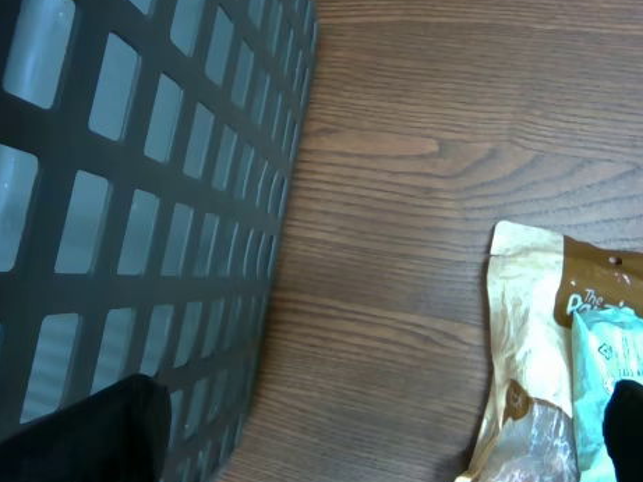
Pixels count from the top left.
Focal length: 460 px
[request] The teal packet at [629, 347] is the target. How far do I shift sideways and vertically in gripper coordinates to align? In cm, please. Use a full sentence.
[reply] It's 13.8 cm right and 8.8 cm down in the gripper's frame.
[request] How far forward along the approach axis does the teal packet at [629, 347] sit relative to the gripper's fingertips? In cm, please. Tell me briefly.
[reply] 12.6 cm along the approach axis.
